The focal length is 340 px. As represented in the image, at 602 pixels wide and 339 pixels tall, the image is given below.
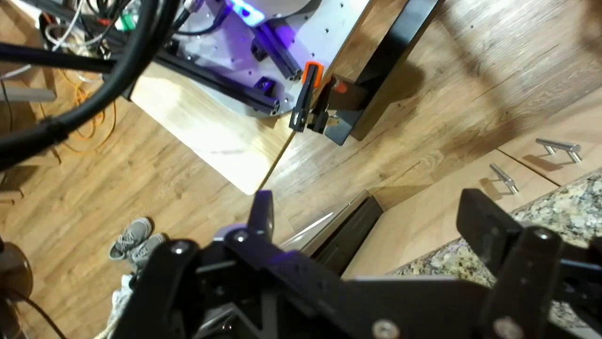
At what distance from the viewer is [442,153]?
1.204 metres

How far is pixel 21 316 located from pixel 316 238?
2.599 m

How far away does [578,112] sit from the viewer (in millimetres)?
827

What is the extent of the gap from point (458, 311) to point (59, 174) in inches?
92.05

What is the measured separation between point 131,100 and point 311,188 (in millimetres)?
834

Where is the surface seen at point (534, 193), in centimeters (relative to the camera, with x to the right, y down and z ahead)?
(33.2, 3.3, 49.6)

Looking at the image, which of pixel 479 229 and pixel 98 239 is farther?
pixel 98 239

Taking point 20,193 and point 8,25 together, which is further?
point 20,193

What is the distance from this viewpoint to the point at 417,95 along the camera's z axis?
1207mm

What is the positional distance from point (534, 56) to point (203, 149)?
1.042 m

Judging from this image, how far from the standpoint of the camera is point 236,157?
62.5 cm

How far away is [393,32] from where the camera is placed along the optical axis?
1106 millimetres

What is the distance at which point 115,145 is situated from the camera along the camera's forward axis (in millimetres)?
1743

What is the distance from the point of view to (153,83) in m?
0.667

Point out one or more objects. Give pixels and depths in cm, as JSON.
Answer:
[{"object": "granite counter", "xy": [564, 212], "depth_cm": 34.8}]

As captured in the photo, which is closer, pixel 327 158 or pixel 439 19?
pixel 439 19

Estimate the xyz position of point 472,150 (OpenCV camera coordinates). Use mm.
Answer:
(572, -67, 1167)

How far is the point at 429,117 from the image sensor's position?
3.949ft
